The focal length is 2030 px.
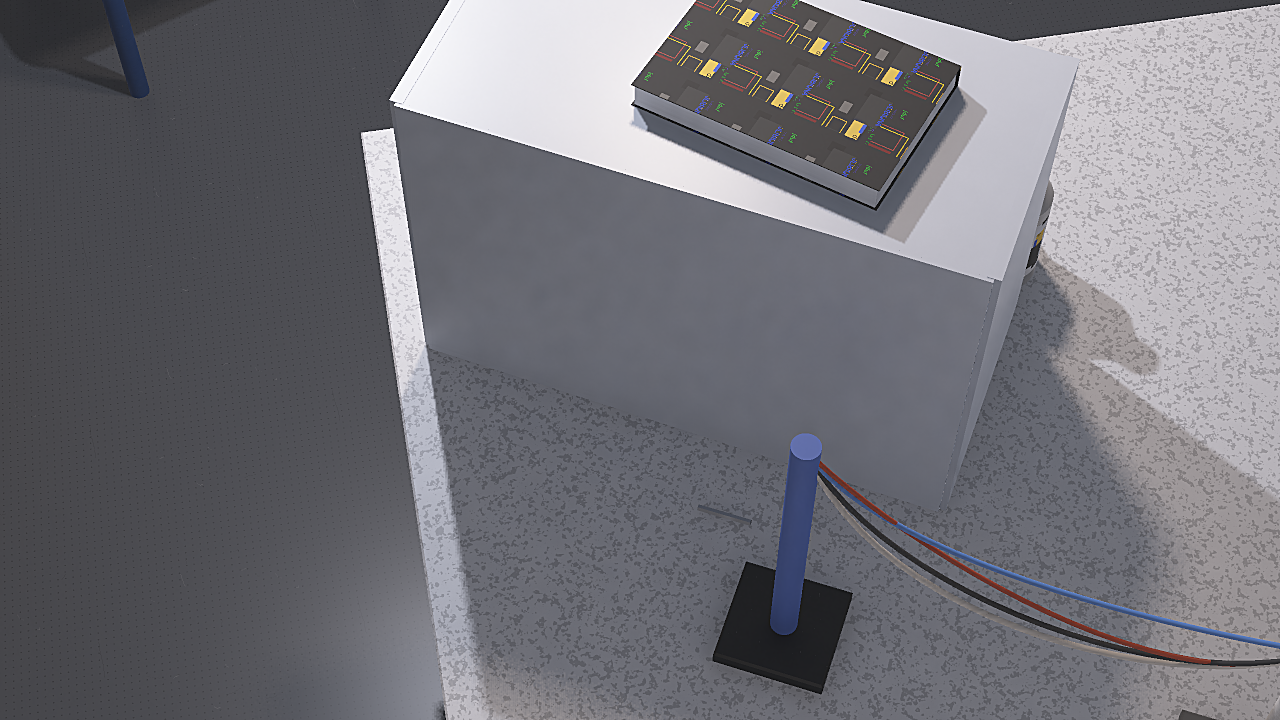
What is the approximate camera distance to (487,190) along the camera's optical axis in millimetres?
1609

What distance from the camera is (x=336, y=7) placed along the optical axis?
300.1cm

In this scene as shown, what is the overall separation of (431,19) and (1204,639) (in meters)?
1.693

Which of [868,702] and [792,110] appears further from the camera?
[868,702]

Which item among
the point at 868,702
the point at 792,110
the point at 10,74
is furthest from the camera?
the point at 10,74

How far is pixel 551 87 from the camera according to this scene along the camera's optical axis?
1577 mm

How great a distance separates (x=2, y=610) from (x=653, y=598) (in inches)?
42.40

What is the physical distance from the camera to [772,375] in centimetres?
166.7

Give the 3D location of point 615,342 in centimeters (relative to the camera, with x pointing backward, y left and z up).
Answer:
(-171.4, 2.1, 1.5)

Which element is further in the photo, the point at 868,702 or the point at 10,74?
the point at 10,74

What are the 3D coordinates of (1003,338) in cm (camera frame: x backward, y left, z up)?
(-181.0, -32.4, 1.9)

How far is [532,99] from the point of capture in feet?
5.151

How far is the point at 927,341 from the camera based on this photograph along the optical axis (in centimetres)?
155.4

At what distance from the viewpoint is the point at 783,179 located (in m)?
1.525

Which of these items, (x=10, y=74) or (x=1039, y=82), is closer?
(x=1039, y=82)

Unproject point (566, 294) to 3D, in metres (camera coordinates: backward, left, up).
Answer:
(-1.685, 0.061, 0.054)

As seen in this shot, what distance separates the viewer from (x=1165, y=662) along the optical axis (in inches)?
59.49

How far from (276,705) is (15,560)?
38.8 centimetres

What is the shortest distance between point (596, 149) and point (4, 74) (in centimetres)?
166.0

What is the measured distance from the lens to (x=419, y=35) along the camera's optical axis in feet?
9.742

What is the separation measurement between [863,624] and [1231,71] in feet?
2.425

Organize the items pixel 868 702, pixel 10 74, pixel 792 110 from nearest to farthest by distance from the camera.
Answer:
1. pixel 792 110
2. pixel 868 702
3. pixel 10 74

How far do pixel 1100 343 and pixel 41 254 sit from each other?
5.002 ft
